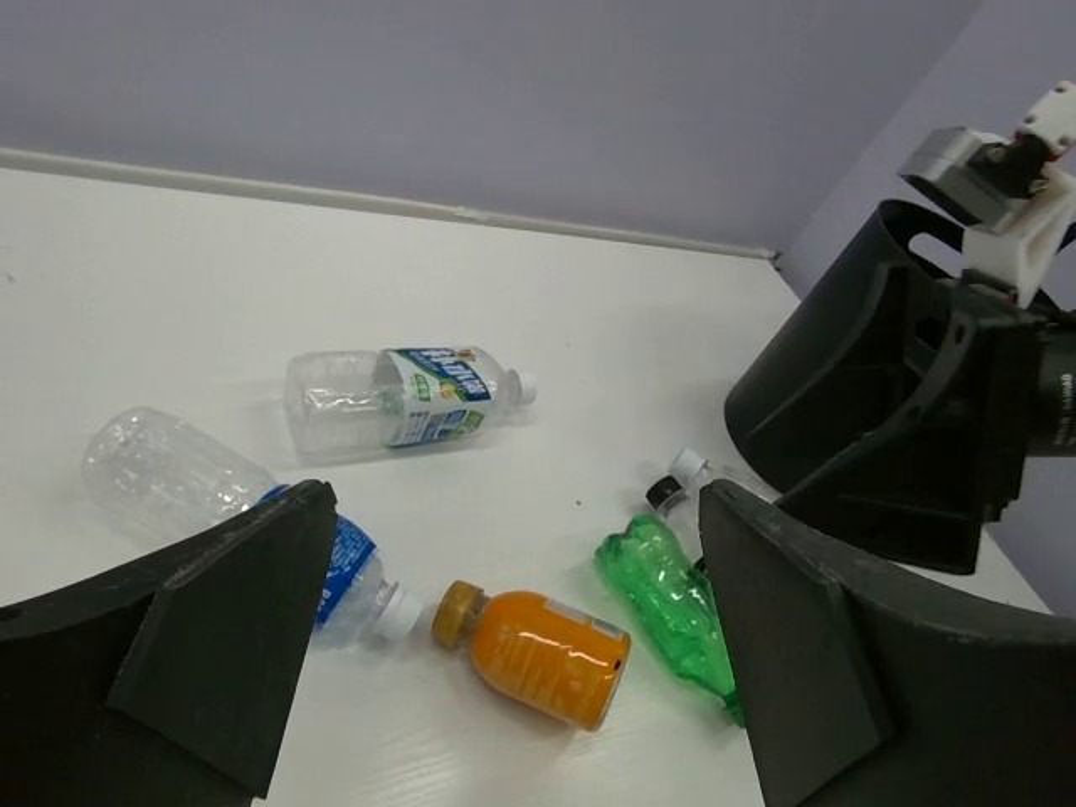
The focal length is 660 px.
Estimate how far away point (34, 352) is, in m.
0.44
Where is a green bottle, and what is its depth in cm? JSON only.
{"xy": [644, 564], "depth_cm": 47.9}
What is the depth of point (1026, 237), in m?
0.26
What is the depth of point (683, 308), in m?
0.82
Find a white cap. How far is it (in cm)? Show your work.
Position in the image: (406, 606)
Opposite edges: (387, 638), (411, 594)
Span in pixels = √((411 − 387)² + (638 − 594)²) = 50 px
True span ≈ 2.8 cm
Depth = focal length × true span / span in pixels = 660 × 2.8 / 50 = 37.0 cm
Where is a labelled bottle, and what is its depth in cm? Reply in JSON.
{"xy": [165, 483], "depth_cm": 39.4}
